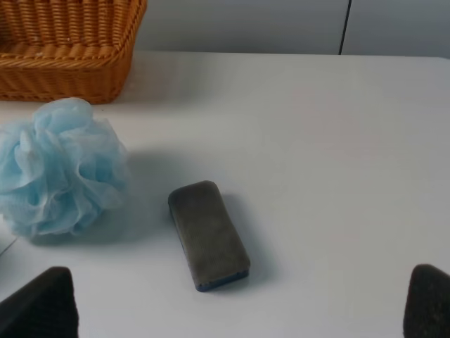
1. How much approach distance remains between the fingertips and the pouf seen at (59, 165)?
24.6 centimetres.
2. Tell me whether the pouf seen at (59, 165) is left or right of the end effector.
That's left.
